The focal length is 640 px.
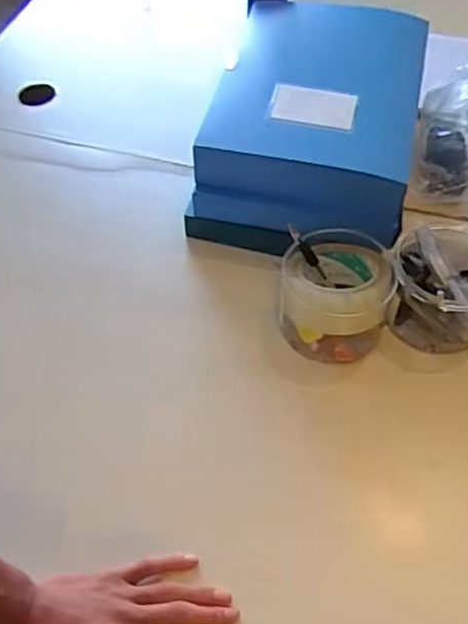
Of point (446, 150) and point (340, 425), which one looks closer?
point (340, 425)

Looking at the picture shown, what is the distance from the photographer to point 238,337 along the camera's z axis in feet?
2.432

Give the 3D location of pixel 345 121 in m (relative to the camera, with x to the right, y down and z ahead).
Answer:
(0.125, -0.212, 0.718)

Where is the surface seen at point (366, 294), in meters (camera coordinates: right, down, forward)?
(0.130, -0.017, 0.631)

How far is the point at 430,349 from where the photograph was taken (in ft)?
2.300

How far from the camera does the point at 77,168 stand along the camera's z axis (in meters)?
0.906

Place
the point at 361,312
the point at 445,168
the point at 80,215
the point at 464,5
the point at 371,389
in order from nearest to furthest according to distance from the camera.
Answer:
the point at 361,312
the point at 371,389
the point at 445,168
the point at 80,215
the point at 464,5

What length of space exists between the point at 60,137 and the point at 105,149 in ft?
0.274

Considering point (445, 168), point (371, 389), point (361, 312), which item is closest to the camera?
point (361, 312)

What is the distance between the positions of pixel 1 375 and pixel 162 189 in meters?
0.319

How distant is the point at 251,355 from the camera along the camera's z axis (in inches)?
28.66

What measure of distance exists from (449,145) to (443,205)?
7.4 cm

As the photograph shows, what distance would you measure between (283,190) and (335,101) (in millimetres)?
123

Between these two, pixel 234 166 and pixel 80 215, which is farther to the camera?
pixel 80 215

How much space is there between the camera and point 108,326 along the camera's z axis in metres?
0.774

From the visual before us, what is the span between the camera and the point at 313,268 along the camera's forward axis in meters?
0.690

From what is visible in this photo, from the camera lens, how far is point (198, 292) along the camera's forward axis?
777 mm

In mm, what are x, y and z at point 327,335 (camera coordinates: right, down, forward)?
(100, 25, 682)

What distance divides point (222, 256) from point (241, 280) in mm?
46

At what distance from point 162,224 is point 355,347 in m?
0.306

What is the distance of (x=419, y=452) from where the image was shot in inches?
25.48

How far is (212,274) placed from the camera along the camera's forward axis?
2.561 feet
